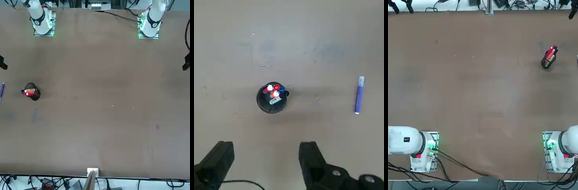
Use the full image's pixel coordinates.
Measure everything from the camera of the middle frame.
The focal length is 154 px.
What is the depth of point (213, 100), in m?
0.566
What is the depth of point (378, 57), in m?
0.505
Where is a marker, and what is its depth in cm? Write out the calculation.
Position in the image: (359, 95)
Opposite edges: (357, 113), (361, 76)
Size in the image = √((361 − 357)² + (113 − 76)²) = 37 px
Physical size ≈ 13.4 cm
Distance from the camera = focal length × physical size / size in the image = 154 × 13.4 / 37 = 55.8 cm
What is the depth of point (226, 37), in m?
0.518
